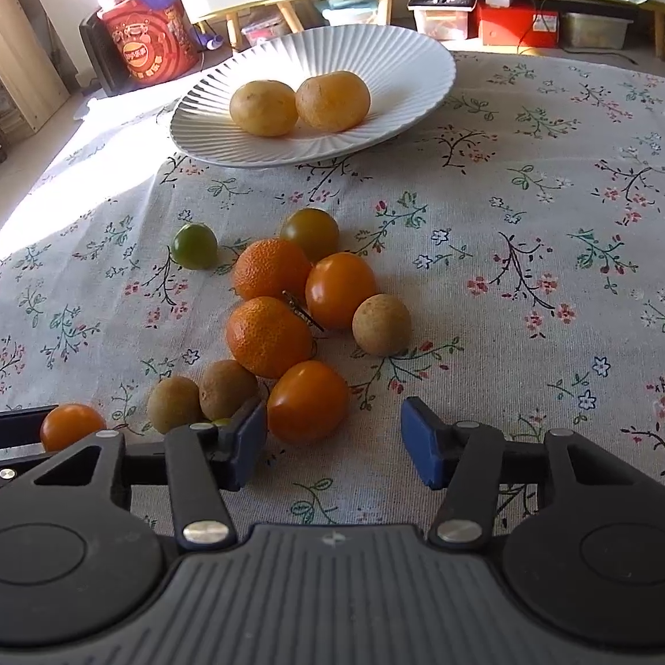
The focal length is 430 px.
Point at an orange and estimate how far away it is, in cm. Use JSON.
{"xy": [266, 338], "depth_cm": 17.2}
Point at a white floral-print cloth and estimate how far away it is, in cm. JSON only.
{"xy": [583, 236], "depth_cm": 19.7}
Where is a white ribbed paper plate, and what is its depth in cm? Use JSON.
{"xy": [408, 70], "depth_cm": 28.0}
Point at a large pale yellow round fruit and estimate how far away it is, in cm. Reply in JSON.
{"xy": [263, 109], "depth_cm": 26.5}
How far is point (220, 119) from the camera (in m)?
0.295
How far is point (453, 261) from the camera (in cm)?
20.1
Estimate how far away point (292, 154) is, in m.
0.238
